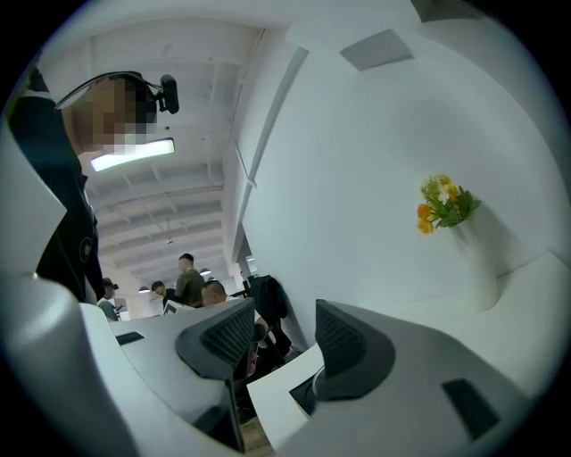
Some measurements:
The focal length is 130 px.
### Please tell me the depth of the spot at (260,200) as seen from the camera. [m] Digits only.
1.33

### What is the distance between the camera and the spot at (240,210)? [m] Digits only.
1.86

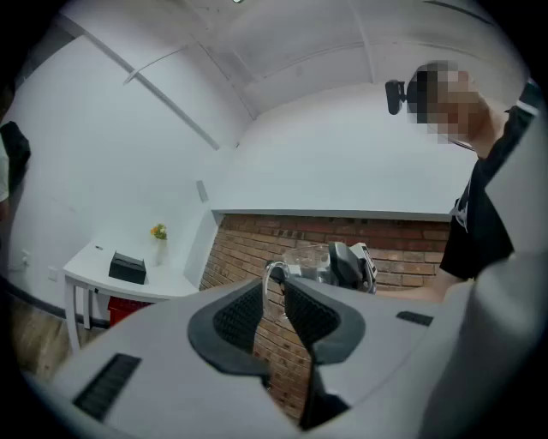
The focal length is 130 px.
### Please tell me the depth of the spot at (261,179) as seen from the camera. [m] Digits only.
0.96

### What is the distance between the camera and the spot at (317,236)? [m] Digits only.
0.72

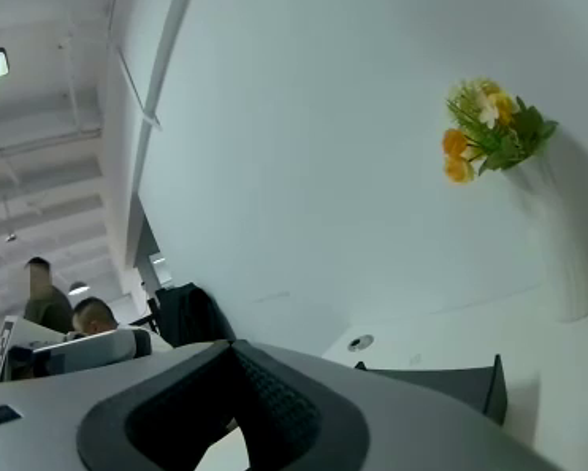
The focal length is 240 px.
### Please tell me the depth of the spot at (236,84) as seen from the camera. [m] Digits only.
0.67

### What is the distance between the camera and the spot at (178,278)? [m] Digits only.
1.66

